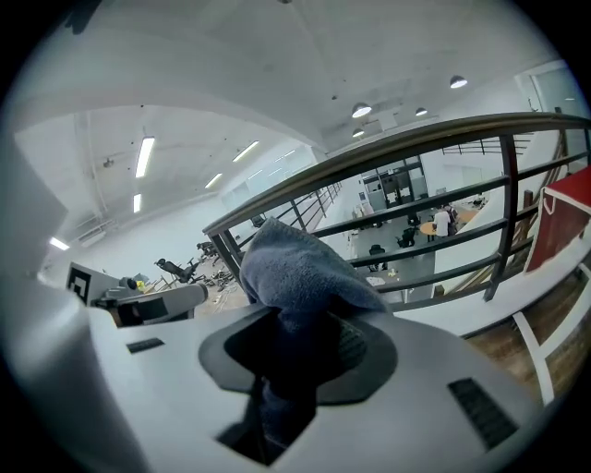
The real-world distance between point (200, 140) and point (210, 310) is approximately 4.92 m.
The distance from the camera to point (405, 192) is 6.65 m.
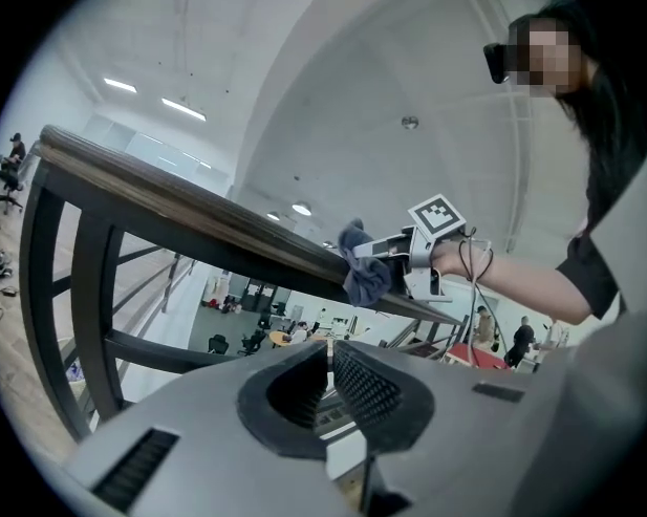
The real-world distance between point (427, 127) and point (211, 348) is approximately 6.10 m.
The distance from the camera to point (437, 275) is 0.21 m.
